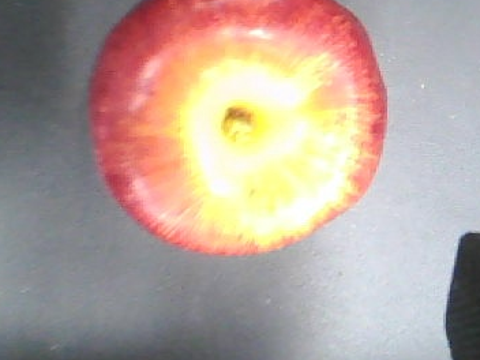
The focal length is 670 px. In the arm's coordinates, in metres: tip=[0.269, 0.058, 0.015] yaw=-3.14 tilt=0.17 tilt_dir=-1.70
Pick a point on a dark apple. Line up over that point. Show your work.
Dark apple: at (239, 97)
Where the gripper would land: (211, 205)
Error right in the picture ≈ 0.006 m
Error up in the picture ≈ 0.026 m
Picture right, in the arm's axes = (cos(yaw), sin(yaw)) = (cos(-3.14), sin(-3.14)) = (-1.000, -0.002)
Picture up, in the arm's axes = (-sin(yaw), cos(yaw)) = (0.002, -1.000)
Move = error right × picture right + error up × picture up = 0.006 × (-1.000, -0.002) + 0.026 × (0.002, -1.000) = (-0.006, -0.026) m
Target = tip + move = (0.269, 0.058) + (-0.006, -0.026) = (0.263, 0.032) m
Length of the move = √((-0.006)² + (-0.026)²) = 0.027 m
Lined up to begin with (within 0.02 m)? 0.027 ≥ 0.02, so no
